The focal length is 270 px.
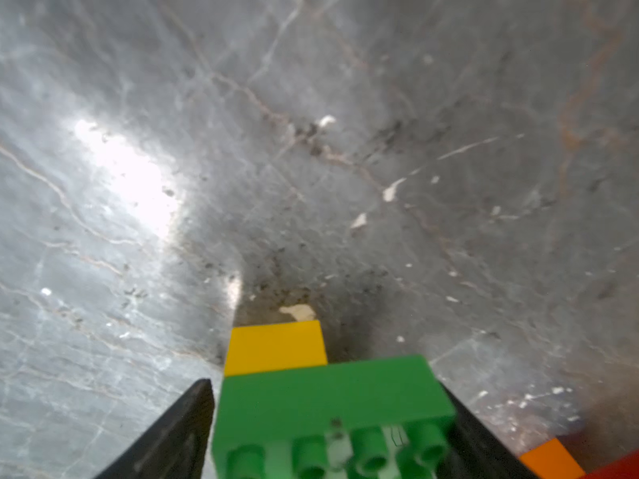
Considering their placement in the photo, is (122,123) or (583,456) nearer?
(122,123)

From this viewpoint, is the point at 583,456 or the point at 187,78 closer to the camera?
the point at 187,78

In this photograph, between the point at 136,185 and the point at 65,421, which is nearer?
the point at 136,185

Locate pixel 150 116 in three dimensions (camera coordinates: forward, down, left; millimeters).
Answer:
(68, -29, 42)

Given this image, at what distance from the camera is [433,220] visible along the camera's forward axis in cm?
9.1

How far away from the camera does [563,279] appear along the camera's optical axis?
110 millimetres

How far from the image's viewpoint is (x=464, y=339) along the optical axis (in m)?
0.118

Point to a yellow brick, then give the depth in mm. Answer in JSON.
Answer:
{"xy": [277, 348], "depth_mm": 83}

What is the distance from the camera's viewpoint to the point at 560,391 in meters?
0.146

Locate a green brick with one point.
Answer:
(334, 398)

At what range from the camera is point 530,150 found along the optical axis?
0.277ft

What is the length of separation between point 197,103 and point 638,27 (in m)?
0.122

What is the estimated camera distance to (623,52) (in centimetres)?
7.6

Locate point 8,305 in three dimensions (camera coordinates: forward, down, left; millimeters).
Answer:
(83, 19, 95)

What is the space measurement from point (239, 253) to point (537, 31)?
10.2cm

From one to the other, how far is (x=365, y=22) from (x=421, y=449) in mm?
100

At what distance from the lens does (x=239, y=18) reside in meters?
0.062

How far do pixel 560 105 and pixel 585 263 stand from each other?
0.217ft

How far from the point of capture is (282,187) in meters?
0.079
